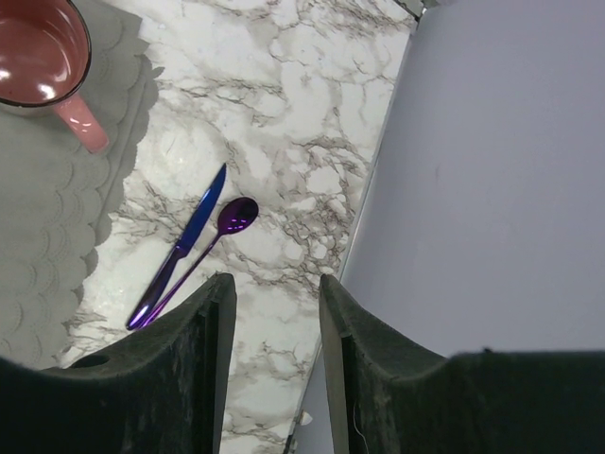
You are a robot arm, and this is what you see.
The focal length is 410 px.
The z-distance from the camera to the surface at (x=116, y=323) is 44.4cm.
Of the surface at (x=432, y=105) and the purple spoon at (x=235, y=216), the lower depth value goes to the purple spoon at (x=235, y=216).
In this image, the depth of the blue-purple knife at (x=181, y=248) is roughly 46.5cm.
